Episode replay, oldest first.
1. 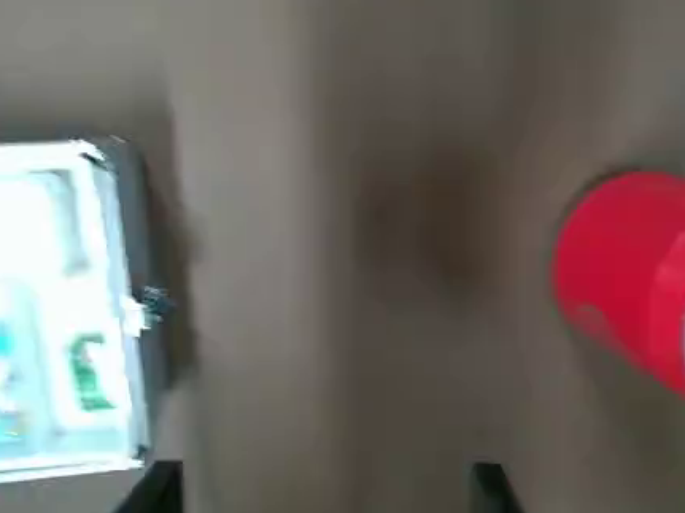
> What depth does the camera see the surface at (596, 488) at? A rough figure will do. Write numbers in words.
seventy centimetres
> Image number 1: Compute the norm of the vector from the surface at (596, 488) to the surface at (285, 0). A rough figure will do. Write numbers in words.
sixty-two centimetres
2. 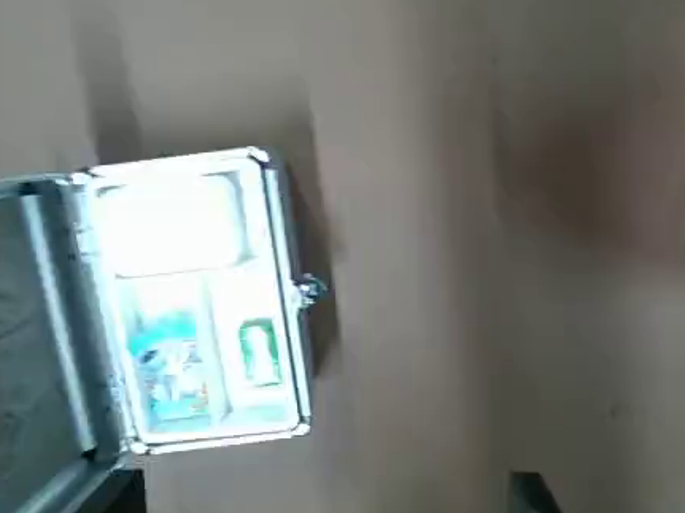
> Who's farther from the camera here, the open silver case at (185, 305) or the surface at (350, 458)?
the surface at (350, 458)
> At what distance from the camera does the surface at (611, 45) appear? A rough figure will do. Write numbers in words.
sixty centimetres
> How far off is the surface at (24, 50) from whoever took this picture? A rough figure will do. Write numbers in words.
sixty centimetres
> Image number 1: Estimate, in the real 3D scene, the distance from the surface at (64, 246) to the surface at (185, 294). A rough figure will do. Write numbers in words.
fifteen centimetres
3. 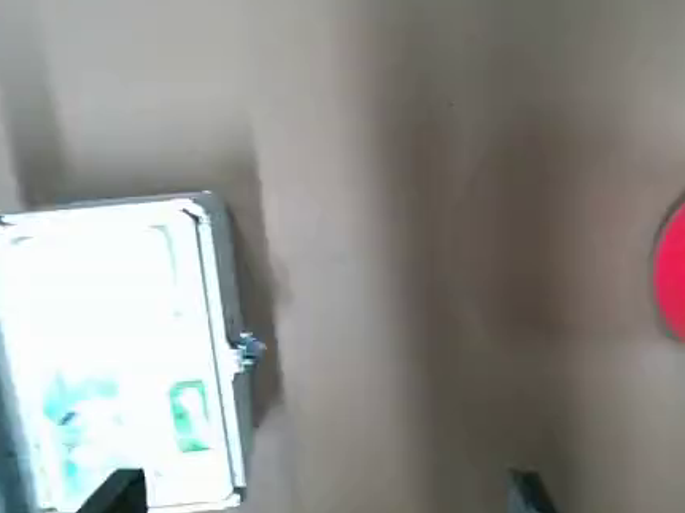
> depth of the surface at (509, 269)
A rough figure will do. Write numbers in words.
sixty centimetres
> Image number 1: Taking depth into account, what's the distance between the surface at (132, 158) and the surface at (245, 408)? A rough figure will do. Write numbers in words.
twenty-six centimetres
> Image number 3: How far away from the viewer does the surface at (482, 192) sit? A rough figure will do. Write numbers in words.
fifty-nine centimetres
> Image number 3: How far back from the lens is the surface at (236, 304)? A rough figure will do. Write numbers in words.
fifty-six centimetres
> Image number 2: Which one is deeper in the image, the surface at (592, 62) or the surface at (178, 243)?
the surface at (592, 62)
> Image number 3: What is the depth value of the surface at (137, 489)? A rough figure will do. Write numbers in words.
thirteen centimetres
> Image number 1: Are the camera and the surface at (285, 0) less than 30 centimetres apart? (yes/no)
no
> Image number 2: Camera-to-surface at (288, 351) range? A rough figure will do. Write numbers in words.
fifty-three centimetres
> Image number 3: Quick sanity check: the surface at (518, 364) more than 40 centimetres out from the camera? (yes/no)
yes
